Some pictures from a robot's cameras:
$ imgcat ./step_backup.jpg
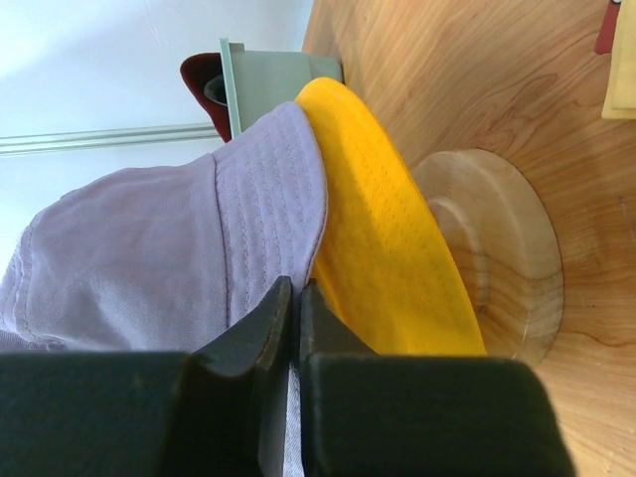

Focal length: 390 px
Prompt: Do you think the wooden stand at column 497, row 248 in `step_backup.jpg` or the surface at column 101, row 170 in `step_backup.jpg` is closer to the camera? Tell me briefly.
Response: the wooden stand at column 497, row 248 in `step_backup.jpg`

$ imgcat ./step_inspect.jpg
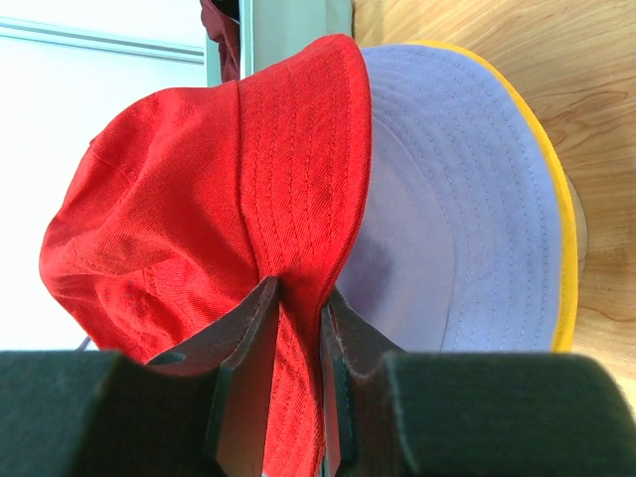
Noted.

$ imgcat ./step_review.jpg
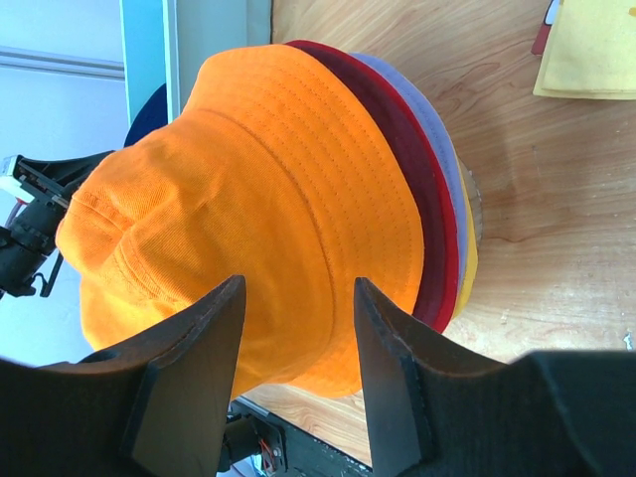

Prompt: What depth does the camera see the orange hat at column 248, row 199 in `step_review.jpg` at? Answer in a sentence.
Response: The orange hat at column 248, row 199 in `step_review.jpg` sits about 179mm away.

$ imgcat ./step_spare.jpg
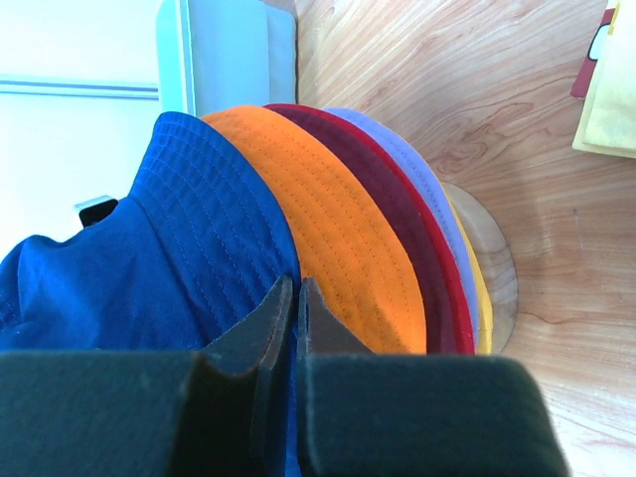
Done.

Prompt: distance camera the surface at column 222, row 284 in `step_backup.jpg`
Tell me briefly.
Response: Maybe 154mm.

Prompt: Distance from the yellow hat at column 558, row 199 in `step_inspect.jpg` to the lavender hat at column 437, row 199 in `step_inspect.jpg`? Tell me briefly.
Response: Roughly 51mm in a straight line.

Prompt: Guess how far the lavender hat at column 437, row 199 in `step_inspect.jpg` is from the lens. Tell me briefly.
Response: Looks like 183mm.

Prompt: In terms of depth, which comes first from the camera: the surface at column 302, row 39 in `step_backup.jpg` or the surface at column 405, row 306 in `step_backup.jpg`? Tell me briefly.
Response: Looks like the surface at column 405, row 306 in `step_backup.jpg`.

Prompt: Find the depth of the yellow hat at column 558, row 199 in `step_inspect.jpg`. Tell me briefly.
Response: 169mm from the camera.

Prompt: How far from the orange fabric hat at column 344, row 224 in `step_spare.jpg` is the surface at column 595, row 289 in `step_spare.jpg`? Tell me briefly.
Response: Approximately 149mm.

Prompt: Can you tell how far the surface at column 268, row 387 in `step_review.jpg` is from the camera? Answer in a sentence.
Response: The surface at column 268, row 387 in `step_review.jpg` sits about 638mm away.

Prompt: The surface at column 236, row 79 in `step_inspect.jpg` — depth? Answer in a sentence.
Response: The surface at column 236, row 79 in `step_inspect.jpg` sits about 503mm away.

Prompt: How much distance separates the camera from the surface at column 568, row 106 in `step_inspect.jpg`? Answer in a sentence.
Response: The camera is 244mm from the surface at column 568, row 106 in `step_inspect.jpg`.

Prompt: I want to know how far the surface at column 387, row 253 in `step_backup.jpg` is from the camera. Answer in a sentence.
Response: I'd estimate 138mm.

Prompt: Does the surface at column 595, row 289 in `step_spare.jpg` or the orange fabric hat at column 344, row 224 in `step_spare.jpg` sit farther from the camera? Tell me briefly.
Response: the surface at column 595, row 289 in `step_spare.jpg`

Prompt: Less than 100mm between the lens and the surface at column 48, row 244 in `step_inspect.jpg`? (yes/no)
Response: No.

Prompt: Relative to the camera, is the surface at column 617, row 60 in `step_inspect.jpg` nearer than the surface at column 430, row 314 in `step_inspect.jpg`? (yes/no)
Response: No.

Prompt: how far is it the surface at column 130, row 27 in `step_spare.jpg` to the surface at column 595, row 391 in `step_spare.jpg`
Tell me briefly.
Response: Around 995mm, point to point.

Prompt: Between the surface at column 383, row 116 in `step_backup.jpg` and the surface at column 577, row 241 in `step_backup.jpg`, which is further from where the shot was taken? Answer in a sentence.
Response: It would be the surface at column 383, row 116 in `step_backup.jpg`.

